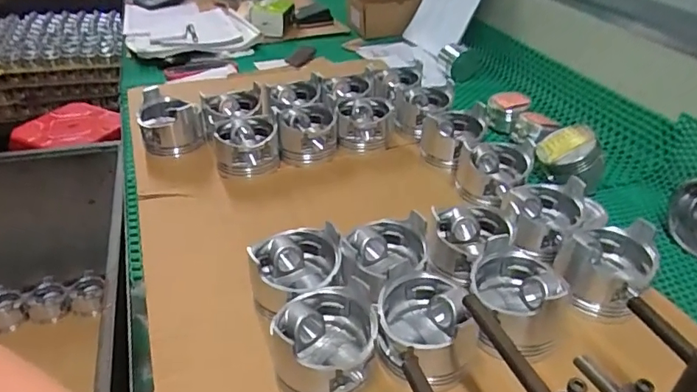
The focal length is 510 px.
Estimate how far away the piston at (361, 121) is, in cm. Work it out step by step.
Edges: (336, 124), (393, 124)
Actual span ≈ 9.1 cm
Span in the image = 393 - 336 = 57 px
Distance = focal length × actual span / span in the image = 510 × 9.1 / 57 = 81.4 cm
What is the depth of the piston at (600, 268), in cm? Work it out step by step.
Edges: (553, 266), (659, 266)
Actual span ≈ 10.6 cm
Span in the image = 659 - 553 = 106 px
Distance = focal length × actual span / span in the image = 510 × 10.6 / 106 = 51.0 cm
